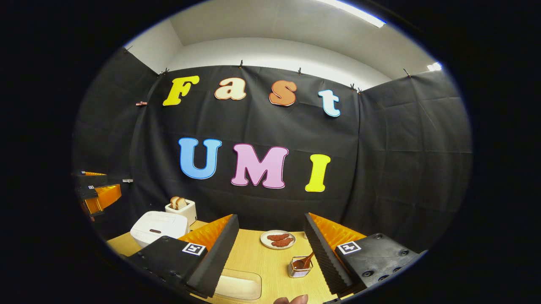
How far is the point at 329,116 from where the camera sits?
3.164ft

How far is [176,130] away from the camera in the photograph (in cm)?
77.2

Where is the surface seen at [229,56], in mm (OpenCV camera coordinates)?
(-385, -1056, 904)

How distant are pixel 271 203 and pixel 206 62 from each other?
1.42 metres

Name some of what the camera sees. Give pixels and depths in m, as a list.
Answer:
- toaster (181,209): 0.580 m

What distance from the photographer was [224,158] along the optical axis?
84.0 cm

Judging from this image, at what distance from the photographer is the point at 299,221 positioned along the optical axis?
33.78 inches

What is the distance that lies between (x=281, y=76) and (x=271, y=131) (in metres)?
0.57

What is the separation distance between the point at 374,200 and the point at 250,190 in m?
0.90

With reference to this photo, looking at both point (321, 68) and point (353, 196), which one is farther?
point (321, 68)

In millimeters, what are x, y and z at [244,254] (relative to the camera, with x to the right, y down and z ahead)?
(-123, 535, 465)

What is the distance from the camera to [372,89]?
2.876 feet

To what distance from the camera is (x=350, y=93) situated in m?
1.05

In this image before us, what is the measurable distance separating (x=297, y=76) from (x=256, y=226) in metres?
1.39

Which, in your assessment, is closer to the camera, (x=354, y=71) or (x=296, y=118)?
(x=296, y=118)

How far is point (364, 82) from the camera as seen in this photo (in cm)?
112.1

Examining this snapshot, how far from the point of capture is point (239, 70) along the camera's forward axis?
0.87 metres
